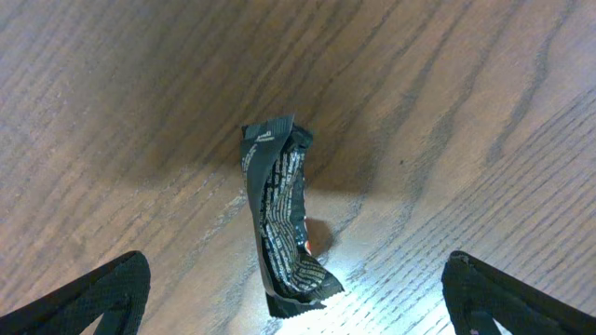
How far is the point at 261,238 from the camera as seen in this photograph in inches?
4.33

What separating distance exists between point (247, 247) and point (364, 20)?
0.114 m

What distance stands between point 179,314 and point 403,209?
4.69 inches

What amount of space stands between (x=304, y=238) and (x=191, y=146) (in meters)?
0.066

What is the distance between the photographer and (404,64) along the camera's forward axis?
0.128 m

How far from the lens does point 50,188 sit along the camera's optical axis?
146mm

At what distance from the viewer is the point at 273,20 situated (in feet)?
0.428

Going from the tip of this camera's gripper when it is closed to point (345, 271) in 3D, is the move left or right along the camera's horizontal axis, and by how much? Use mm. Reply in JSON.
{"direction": "right", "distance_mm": 24}

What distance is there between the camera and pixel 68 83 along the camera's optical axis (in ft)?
0.460

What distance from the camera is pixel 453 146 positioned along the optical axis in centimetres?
13.0

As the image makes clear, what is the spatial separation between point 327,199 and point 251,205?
3.9 centimetres

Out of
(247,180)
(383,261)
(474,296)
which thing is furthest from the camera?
(383,261)

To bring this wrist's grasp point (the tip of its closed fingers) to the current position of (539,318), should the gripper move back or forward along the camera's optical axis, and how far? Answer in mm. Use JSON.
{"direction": "back", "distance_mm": 35}

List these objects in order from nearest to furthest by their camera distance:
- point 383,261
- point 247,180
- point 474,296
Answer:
1. point 474,296
2. point 247,180
3. point 383,261

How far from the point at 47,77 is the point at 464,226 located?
0.204m

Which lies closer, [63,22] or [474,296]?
[474,296]

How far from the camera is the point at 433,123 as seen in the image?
13.0 cm

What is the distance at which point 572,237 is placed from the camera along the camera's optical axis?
0.428ft

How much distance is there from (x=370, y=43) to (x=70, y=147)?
0.482ft

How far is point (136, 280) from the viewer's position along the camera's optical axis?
8.9 centimetres

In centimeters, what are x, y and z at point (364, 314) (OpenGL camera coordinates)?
(3.3, -6.9, -14.1)

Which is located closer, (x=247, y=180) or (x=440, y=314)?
(x=247, y=180)

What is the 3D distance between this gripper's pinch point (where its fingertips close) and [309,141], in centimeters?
5.1

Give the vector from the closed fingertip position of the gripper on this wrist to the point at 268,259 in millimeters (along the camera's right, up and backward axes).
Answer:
(-9, 1, -16)

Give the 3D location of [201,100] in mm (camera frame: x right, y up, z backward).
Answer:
(-42, 30, -136)

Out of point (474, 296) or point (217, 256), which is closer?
point (474, 296)

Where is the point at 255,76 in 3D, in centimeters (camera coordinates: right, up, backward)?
(-1.7, 3.9, -13.3)
